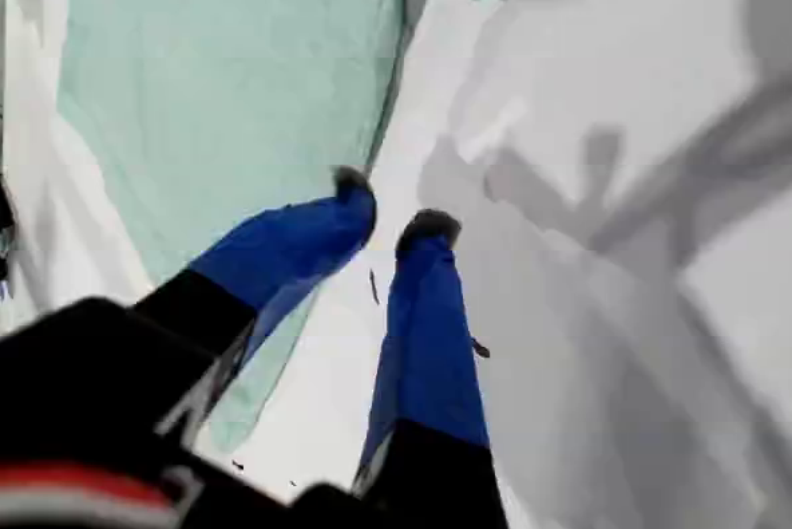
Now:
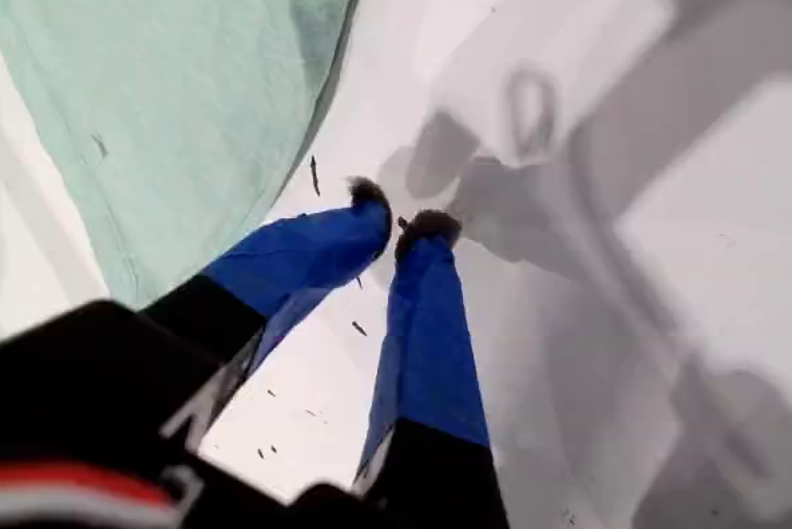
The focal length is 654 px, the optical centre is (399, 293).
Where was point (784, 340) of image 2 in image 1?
out of view
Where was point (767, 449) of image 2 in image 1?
out of view
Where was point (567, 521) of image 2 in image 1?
out of view
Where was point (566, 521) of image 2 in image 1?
out of view
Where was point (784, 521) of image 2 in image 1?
out of view
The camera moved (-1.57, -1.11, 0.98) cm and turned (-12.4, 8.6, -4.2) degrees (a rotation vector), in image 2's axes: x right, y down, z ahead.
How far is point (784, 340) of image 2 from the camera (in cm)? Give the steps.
Match in image 1: out of view, so can't triangulate
Depth by eye ≈ 13.6 cm
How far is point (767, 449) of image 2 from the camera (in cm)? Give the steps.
Match in image 1: out of view, so can't triangulate
Depth by eye ≈ 14.4 cm
